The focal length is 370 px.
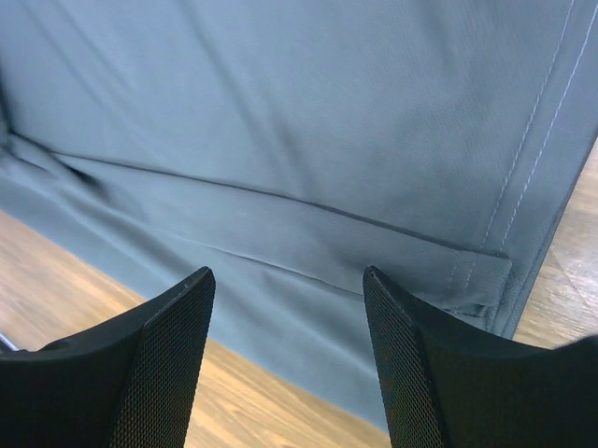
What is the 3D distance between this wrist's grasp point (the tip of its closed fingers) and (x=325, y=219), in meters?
0.040

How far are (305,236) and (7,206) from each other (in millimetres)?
314

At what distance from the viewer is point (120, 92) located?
0.220 meters

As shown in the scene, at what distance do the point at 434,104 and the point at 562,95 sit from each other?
0.040 m

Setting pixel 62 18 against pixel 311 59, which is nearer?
pixel 311 59

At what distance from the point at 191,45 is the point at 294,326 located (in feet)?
0.522

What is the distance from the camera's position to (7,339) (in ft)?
1.661

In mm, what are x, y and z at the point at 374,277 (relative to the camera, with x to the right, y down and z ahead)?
(26, 19, 132)

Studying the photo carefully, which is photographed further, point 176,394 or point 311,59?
point 311,59

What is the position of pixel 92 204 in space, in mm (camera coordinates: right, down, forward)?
(-154, -16, 269)

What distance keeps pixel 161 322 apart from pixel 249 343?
5.88 inches

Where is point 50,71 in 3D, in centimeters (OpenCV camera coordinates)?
(-17.1, -10.6, 24.8)

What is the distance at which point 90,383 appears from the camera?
6.4 centimetres

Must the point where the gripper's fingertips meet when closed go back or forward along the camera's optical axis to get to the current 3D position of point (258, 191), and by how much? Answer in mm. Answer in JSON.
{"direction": "forward", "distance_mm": 46}

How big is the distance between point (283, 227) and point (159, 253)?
10.9cm

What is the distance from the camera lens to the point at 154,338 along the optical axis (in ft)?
0.299

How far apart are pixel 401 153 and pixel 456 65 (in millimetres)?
37

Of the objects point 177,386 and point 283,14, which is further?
point 283,14

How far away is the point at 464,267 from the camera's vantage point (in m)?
0.149

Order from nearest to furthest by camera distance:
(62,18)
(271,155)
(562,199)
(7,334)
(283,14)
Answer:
(562,199) < (283,14) < (271,155) < (62,18) < (7,334)

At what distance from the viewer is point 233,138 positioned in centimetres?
18.9

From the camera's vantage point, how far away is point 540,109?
0.400ft

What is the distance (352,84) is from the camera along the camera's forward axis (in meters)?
0.150

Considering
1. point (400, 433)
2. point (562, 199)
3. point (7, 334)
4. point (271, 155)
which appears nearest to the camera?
point (400, 433)

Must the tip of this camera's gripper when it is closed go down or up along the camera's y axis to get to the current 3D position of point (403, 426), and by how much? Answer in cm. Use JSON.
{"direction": "down", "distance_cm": 3.2}

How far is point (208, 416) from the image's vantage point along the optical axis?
0.298 meters

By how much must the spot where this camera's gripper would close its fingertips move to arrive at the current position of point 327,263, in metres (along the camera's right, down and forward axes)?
(0.019, -0.001, 0.035)
